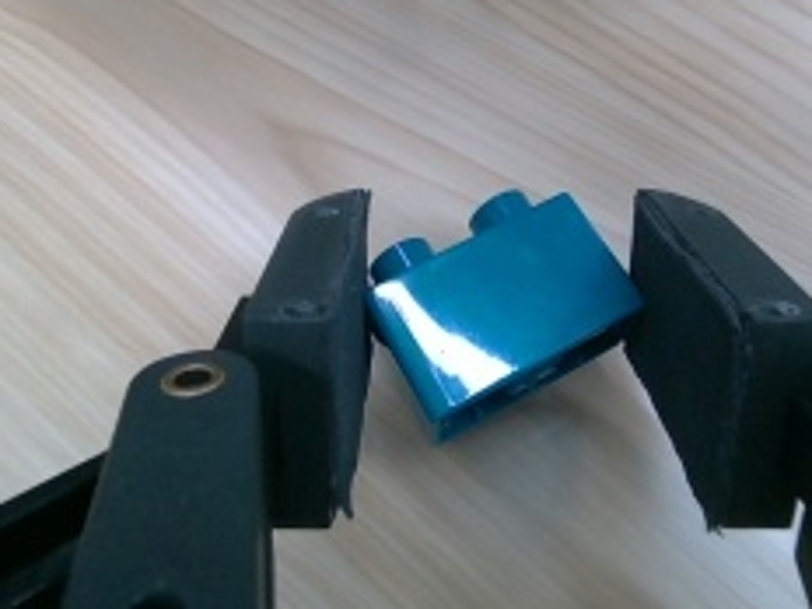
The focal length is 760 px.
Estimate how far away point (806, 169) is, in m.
0.132
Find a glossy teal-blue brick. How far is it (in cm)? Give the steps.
Pixel: (498, 313)
Edges: (397, 355), (599, 243)
Apparent span = √((599 - 397)² + (355 - 243)²) = 231 px
Actual span ≈ 2.8 cm
Depth = focal length × actual span / apparent span = 760 × 2.8 / 231 = 9.2 cm
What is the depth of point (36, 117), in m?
0.142
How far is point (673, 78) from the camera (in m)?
0.141
